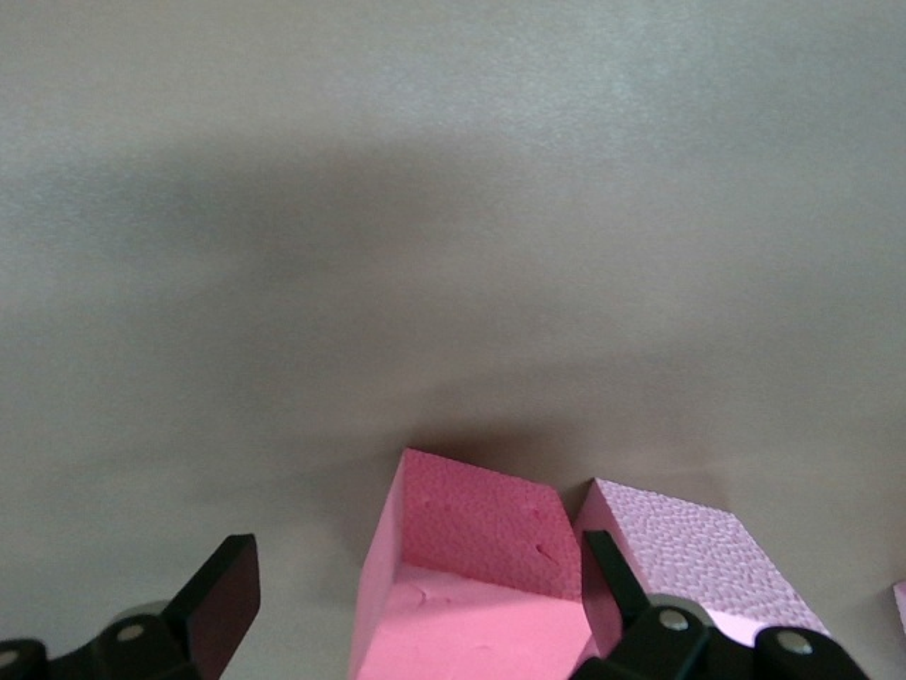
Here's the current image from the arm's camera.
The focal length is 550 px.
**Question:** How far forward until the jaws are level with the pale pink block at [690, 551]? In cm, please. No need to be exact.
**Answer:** Looks like 1 centimetre.

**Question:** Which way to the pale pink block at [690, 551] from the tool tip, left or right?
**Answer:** The pale pink block at [690, 551]? right.

